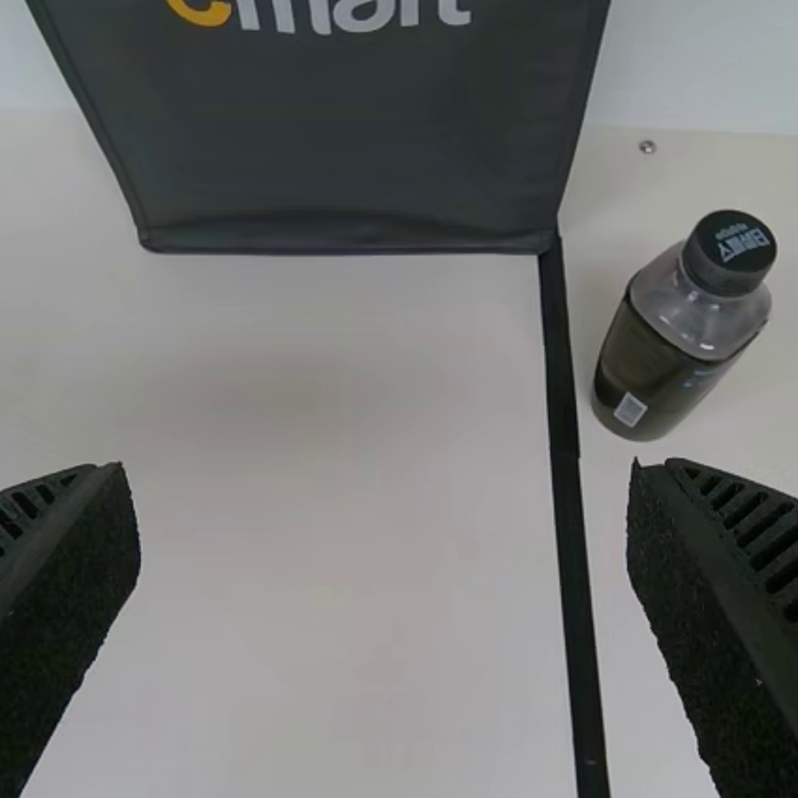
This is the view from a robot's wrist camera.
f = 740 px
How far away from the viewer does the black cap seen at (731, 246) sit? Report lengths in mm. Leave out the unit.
339
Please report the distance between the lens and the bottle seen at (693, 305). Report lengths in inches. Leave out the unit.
14
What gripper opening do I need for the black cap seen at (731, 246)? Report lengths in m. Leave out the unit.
0.04
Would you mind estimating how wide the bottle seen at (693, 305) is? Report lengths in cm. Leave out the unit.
7
